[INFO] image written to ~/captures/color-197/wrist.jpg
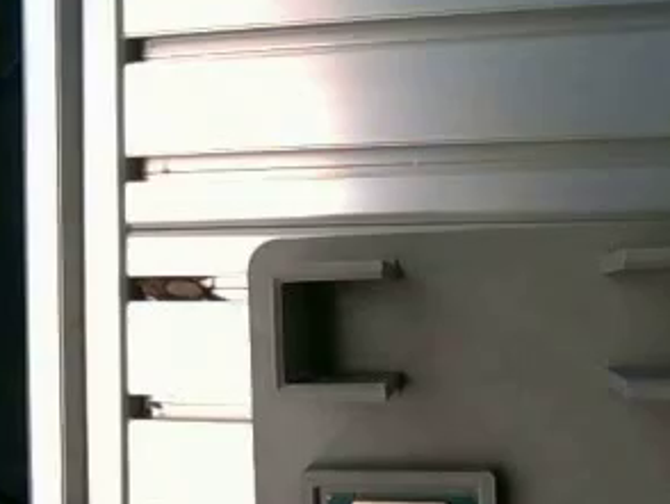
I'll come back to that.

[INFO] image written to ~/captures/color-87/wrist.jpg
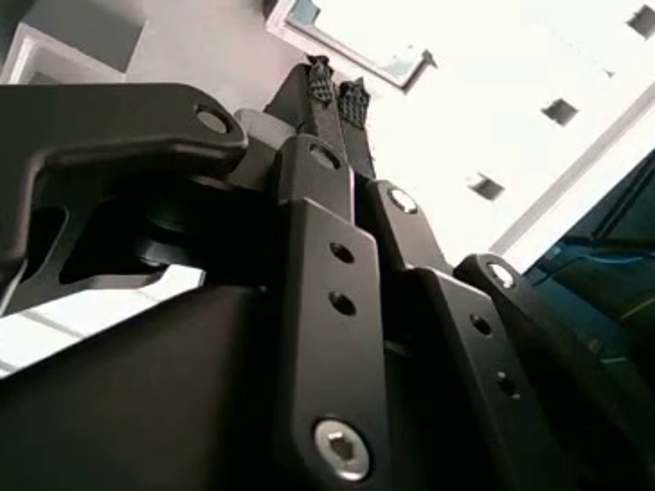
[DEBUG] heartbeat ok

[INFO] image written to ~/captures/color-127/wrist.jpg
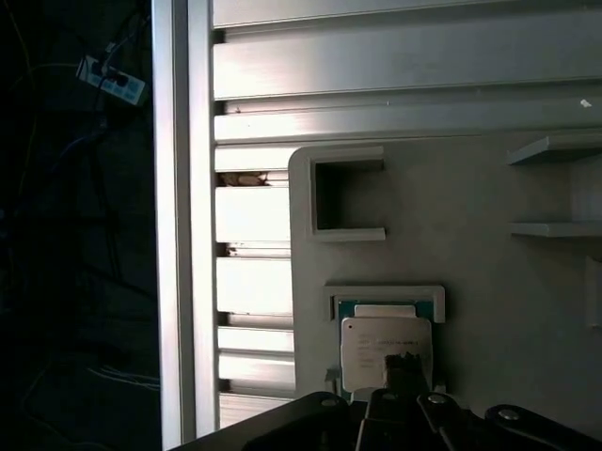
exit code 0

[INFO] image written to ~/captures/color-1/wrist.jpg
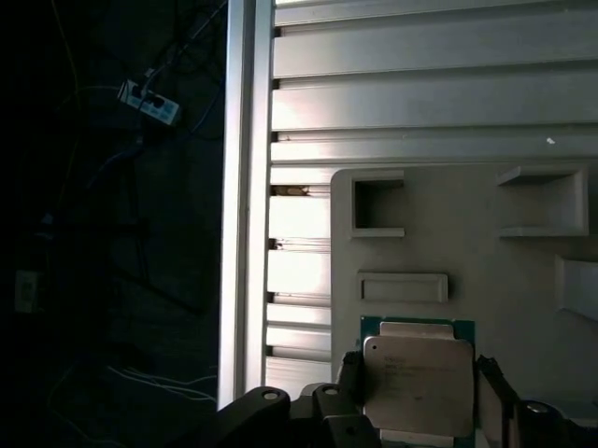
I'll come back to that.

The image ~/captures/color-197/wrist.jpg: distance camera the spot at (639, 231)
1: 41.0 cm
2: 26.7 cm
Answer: 2: 26.7 cm
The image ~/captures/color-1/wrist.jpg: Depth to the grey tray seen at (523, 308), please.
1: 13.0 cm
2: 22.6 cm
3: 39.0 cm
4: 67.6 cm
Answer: 2: 22.6 cm
